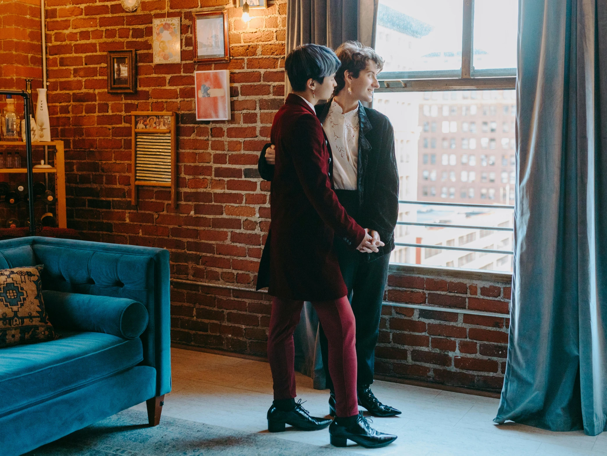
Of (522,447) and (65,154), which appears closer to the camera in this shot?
(522,447)

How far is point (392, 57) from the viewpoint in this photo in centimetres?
336

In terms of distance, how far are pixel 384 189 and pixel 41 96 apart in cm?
261

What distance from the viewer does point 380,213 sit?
2.68 m

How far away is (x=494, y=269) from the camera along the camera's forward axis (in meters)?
3.16

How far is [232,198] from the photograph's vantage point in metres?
3.76

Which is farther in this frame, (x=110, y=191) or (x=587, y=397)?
(x=110, y=191)

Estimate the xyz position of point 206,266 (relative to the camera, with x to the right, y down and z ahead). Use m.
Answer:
(-0.62, 0.25, 3.89)

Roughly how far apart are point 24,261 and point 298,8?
191cm

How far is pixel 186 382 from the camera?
332 centimetres

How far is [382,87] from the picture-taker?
3.33 metres

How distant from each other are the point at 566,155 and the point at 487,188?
0.53 m

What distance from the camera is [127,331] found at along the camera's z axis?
8.33 ft

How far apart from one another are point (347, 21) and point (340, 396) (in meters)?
1.90

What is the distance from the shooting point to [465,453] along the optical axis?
8.15 feet

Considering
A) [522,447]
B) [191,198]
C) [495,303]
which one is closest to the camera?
[522,447]

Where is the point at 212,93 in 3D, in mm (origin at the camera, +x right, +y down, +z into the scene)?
(-555, -822, 3716)

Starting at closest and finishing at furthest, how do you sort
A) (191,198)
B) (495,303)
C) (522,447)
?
(522,447) < (495,303) < (191,198)

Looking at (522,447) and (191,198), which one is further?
(191,198)

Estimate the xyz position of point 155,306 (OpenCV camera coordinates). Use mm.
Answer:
(-653, 346, 2672)

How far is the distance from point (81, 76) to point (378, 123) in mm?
2448

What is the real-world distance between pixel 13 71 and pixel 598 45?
362 cm

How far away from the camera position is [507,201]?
3.19 metres
